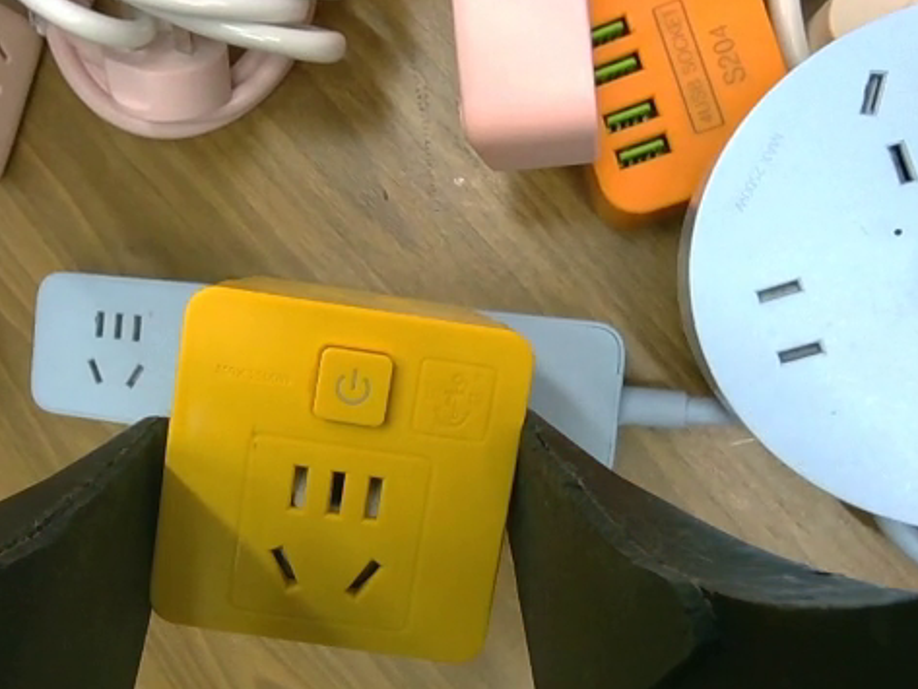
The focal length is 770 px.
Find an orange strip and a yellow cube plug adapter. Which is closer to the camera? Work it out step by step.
Orange strip: pixel (660, 55), depth ≈ 18.4 cm
Yellow cube plug adapter: pixel (346, 462), depth ≈ 12.7 cm
Depths: 12.7 < 18.4
Answer: yellow cube plug adapter
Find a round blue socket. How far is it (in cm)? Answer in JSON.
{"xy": [847, 305], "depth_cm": 14.3}
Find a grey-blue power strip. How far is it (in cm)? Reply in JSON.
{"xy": [99, 344], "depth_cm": 23.0}
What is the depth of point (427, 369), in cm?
12.6
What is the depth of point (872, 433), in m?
0.14
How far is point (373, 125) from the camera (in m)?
0.23
